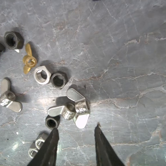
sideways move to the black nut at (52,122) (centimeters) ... left by 4
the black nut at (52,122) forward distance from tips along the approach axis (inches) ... 2
